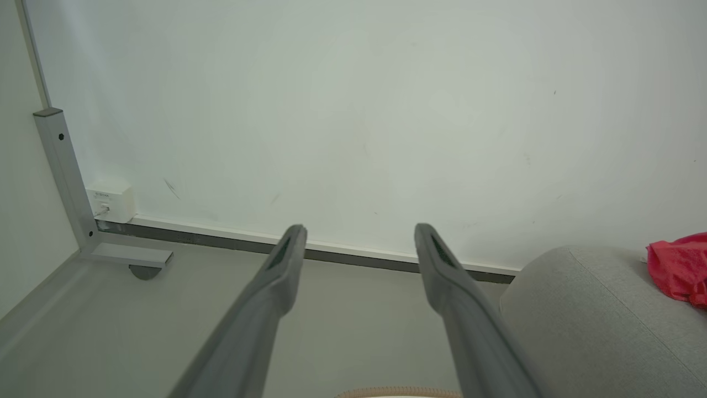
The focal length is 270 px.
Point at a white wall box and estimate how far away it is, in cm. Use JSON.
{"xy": [110, 199], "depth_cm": 64.3}
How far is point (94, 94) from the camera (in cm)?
56.3
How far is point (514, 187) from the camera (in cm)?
74.3
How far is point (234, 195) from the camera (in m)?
0.710
